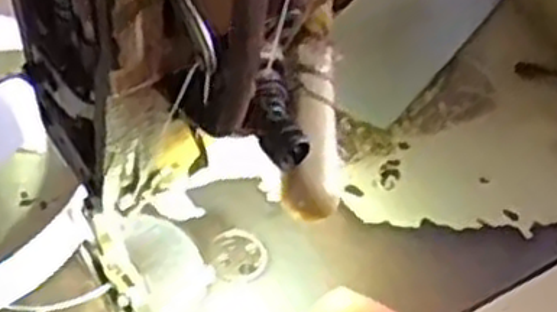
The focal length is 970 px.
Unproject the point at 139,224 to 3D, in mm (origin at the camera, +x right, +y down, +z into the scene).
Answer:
(-59, 29, 408)

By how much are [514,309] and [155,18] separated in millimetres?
216

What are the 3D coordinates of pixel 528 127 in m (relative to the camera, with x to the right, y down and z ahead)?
(0.118, -0.013, 0.465)

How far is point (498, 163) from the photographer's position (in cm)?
45.2

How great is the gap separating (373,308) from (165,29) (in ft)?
0.419

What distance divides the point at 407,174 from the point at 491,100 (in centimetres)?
6.7

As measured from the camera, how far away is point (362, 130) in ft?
1.503

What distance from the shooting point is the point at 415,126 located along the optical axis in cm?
46.4

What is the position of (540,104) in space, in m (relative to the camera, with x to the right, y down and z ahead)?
(0.127, -0.025, 0.476)

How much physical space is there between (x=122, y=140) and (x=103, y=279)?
113 mm

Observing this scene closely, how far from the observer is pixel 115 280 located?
38.7cm

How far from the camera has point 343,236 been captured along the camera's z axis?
421 millimetres

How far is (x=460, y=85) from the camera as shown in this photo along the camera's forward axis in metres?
0.482

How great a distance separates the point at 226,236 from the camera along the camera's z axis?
413mm

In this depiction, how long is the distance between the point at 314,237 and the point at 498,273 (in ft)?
0.264

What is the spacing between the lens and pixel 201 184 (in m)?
0.428

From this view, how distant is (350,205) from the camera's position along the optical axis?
432 millimetres
